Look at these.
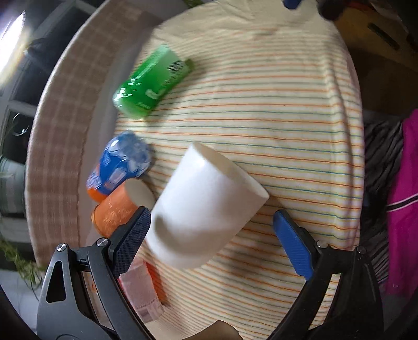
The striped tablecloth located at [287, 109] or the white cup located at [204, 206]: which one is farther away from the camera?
the striped tablecloth
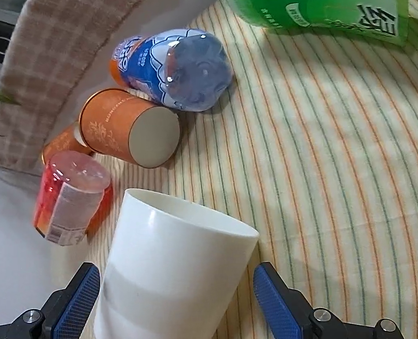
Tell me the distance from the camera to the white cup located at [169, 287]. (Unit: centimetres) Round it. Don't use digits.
nine centimetres
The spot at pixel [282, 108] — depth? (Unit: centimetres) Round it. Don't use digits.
fifteen centimetres
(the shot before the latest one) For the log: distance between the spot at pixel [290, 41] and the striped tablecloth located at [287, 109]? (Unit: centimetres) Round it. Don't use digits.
eleven centimetres
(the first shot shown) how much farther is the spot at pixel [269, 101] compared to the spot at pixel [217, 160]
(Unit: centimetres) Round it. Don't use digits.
four centimetres
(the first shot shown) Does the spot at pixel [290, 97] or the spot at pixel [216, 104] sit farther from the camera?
the spot at pixel [216, 104]
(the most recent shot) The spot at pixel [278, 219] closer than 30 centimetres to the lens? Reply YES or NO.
YES
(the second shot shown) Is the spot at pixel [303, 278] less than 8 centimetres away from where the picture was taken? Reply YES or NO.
NO
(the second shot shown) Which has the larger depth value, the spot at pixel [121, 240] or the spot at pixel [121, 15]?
the spot at pixel [121, 15]
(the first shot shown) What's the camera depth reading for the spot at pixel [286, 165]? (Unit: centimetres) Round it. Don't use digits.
fourteen centimetres
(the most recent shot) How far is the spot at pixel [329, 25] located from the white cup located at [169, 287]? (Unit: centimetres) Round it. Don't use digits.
seventeen centimetres
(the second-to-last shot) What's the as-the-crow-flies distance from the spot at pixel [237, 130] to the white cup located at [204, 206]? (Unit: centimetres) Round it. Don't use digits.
ten centimetres
